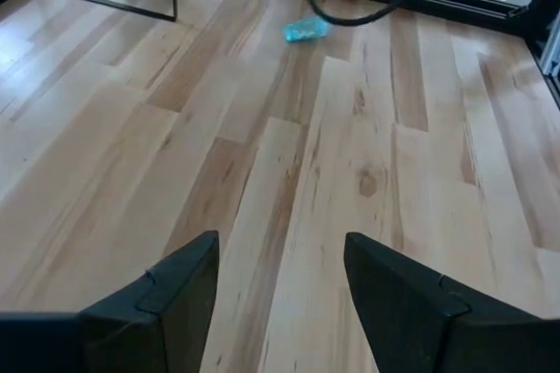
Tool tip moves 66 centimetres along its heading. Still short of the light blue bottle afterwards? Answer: No
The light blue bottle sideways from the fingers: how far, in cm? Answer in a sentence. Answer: The lateral shift required before the jaws line up with the light blue bottle is 5.9 centimetres right.
